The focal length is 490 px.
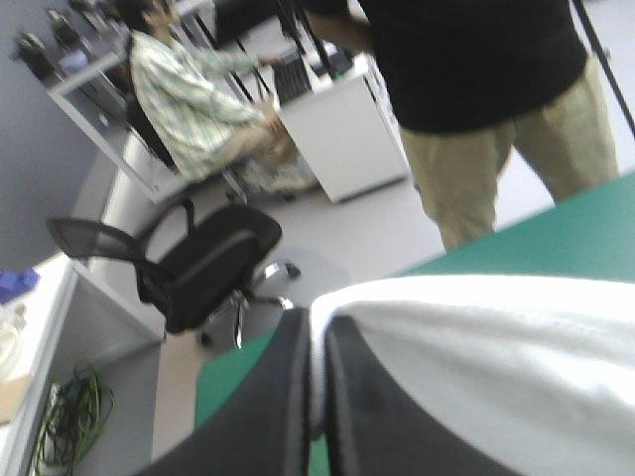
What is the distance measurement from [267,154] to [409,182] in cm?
69.9

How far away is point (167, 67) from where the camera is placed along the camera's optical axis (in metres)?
2.117

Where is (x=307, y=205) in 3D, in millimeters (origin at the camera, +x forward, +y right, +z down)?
(2557, -34, -40)

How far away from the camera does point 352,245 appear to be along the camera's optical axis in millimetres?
2165

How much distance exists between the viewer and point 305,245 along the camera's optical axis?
2.327 metres

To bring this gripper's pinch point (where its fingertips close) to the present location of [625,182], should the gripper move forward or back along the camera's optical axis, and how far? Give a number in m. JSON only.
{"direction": "forward", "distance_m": 0.578}

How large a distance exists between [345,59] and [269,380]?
2.088 meters

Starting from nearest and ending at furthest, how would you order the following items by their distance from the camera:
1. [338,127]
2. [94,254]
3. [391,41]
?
[391,41] → [94,254] → [338,127]

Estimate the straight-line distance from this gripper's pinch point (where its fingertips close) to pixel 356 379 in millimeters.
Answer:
37

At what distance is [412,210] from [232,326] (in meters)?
0.937

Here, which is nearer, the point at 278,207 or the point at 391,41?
the point at 391,41

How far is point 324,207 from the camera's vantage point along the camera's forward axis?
247.2 centimetres

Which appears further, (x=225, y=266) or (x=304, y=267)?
(x=304, y=267)

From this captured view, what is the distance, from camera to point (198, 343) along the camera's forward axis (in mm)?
2186

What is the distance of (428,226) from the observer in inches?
79.82

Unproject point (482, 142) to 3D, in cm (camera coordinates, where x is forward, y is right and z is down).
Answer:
(92.9, 31.9, -13.5)

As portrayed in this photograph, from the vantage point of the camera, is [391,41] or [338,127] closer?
[391,41]

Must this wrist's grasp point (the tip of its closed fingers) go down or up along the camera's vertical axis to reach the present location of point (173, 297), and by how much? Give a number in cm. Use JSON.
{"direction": "down", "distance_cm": 24.5}

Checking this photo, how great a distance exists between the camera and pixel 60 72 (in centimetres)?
255.2

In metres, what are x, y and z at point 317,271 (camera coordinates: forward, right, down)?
(2.151, 0.019, 0.254)

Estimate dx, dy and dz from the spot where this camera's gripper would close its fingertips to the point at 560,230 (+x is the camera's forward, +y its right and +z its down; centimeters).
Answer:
(57.4, 34.4, -0.8)

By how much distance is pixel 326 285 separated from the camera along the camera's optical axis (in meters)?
2.061

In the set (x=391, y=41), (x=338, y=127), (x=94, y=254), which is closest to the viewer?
(x=391, y=41)

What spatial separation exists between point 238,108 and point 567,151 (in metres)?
1.570

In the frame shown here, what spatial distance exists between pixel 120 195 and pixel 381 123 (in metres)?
2.344

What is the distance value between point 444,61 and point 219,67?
1.890 m

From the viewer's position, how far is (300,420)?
0.073 m
